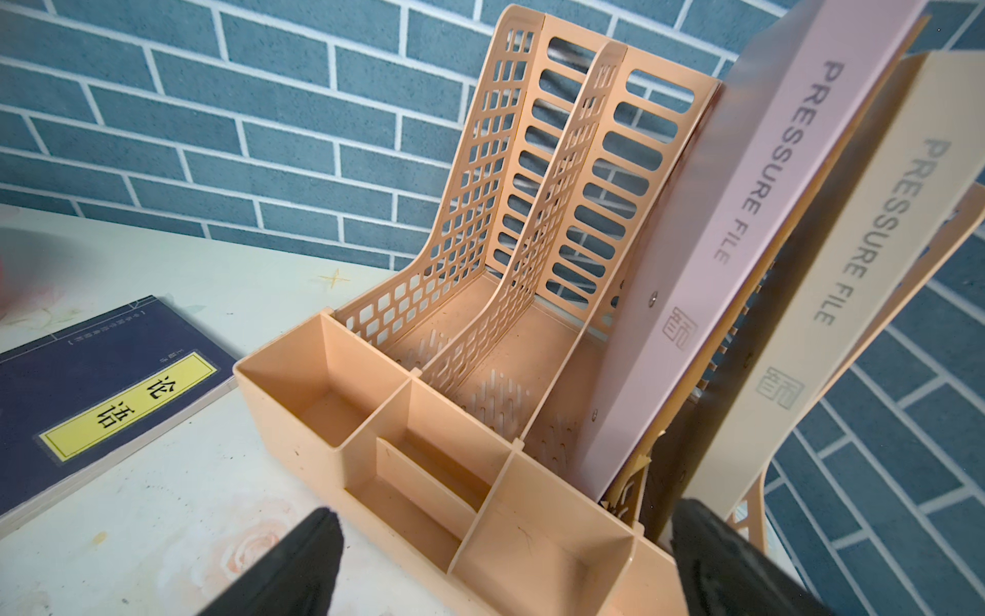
Is the dark blue notebook at <94, 383> on the left or right of the gripper as seen in the photo?
[A] left
[B] right
A
Along the approach axis only, how far from the fingertips to the dark blue notebook at <94, 383>?
[A] 21.2 cm
[B] 31.6 cm
[C] 47.0 cm
[D] 14.3 cm
D
